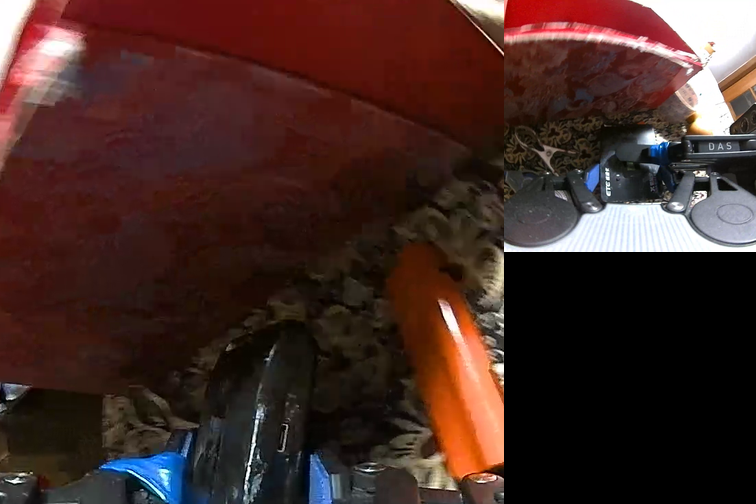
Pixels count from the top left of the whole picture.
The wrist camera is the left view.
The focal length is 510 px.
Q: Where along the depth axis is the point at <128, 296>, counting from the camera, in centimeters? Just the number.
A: 19.8
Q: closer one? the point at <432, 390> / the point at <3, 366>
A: point at <432, 390>
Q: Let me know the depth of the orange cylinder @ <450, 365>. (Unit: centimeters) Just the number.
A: 12.5
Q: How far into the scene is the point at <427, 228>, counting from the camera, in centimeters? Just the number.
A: 15.6
